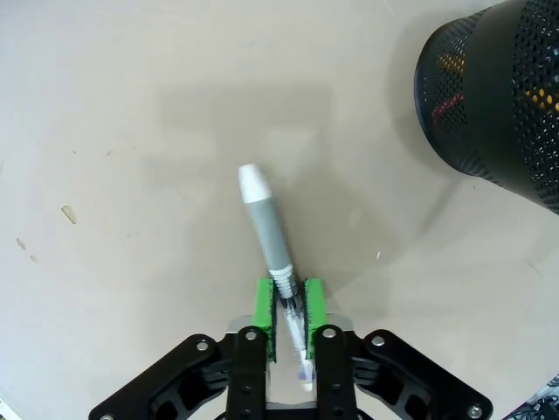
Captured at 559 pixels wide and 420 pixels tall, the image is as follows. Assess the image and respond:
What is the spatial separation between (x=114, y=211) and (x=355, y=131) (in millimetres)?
125

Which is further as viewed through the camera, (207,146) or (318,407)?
(207,146)

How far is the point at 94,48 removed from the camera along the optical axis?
0.12 m

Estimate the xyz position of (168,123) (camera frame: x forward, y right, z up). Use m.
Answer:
(0.135, -0.051, 0.042)

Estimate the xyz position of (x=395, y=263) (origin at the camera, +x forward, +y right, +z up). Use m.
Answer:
(0.155, 0.060, -0.025)

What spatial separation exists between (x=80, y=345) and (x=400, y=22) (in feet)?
0.91

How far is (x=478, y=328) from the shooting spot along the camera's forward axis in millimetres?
169

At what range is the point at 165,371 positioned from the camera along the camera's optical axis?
87mm

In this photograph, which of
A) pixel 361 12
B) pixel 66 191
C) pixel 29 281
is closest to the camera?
pixel 361 12

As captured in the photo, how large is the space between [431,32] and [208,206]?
0.14m

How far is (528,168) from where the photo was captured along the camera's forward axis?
65 millimetres

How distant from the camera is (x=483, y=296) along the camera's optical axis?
16.1 centimetres

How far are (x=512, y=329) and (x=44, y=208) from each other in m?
0.32

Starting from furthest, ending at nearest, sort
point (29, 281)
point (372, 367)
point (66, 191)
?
1. point (29, 281)
2. point (66, 191)
3. point (372, 367)

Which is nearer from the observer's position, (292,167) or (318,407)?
(318,407)

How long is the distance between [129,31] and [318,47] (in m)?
0.09

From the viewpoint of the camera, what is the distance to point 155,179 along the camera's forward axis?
0.14 m

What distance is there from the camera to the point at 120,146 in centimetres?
13.9

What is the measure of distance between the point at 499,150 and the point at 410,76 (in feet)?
0.21

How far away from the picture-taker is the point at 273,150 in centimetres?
13.8

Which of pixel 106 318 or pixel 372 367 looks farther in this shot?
pixel 106 318

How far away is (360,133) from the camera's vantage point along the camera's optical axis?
0.14 m

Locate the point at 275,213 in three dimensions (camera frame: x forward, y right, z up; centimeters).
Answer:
(14.3, -0.2, 0.0)
